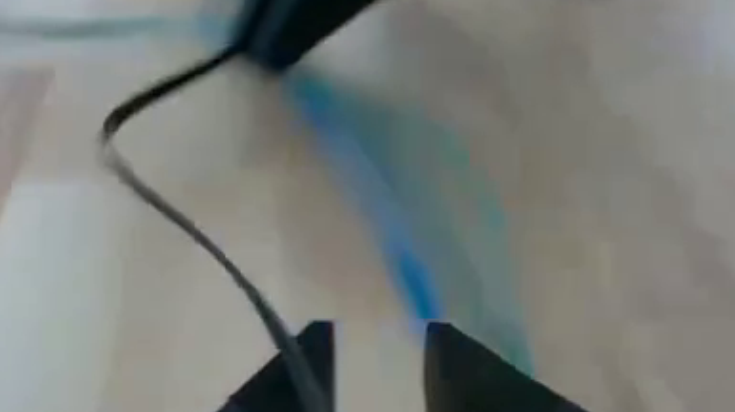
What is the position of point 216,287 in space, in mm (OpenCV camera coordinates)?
(-46, 25, 186)

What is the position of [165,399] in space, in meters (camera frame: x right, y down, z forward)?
(-0.055, 0.052, 0.160)

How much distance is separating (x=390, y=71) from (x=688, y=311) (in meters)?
0.145

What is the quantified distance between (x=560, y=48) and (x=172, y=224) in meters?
0.184

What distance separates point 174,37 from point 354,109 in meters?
0.096

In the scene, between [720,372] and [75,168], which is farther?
[75,168]

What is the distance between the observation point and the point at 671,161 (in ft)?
0.766

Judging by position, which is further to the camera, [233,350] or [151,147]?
[151,147]

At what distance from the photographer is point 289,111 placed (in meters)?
0.244

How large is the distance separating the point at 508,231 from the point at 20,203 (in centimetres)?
16.6

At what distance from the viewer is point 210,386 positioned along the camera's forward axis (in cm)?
16.4

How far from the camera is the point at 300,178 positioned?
219 millimetres

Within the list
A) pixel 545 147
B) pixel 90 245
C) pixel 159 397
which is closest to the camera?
pixel 159 397

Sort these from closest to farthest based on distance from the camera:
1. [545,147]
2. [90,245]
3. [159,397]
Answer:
[159,397]
[90,245]
[545,147]

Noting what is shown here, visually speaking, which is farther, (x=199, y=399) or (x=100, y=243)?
(x=100, y=243)

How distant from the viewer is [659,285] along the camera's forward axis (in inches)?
7.67

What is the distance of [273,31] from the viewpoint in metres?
0.215

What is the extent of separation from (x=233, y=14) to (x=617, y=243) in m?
0.198

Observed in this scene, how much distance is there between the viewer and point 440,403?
0.090m

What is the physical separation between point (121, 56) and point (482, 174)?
0.164 metres

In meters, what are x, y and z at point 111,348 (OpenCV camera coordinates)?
(-0.073, 0.041, 0.170)

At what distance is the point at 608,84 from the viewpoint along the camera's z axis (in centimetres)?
26.4

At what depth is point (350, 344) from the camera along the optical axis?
6.90 inches
